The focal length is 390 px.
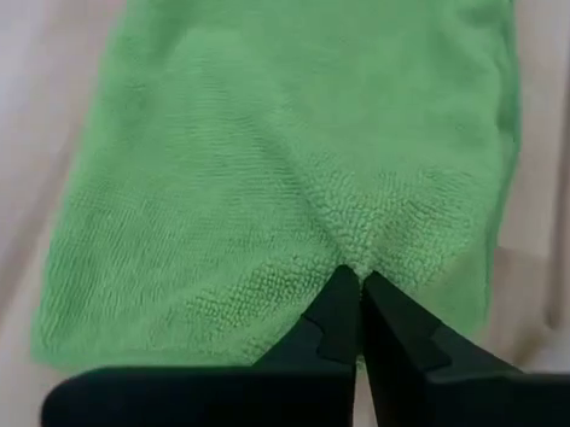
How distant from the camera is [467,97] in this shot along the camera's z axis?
0.17 m

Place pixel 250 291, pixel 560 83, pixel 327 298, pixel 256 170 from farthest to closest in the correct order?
pixel 560 83, pixel 256 170, pixel 250 291, pixel 327 298

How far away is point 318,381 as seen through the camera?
0.03 metres

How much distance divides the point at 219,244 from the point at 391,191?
0.07 metres

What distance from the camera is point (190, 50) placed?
7.13 inches

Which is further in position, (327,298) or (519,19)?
(519,19)

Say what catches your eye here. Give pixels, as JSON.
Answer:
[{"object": "towel", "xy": [350, 256]}]

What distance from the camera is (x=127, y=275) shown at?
0.15 meters

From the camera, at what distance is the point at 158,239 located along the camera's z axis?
157mm

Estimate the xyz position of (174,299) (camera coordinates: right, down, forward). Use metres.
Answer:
(-0.039, 0.031, 0.144)

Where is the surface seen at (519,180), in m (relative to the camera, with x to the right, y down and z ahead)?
(0.115, -0.016, 0.180)

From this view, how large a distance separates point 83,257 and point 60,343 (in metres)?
0.03

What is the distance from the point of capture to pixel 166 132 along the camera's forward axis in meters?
0.17

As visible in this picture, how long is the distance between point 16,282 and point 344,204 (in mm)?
133

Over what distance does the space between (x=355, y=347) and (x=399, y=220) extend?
70mm

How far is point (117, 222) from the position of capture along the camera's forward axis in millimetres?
159

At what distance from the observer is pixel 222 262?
0.487 ft
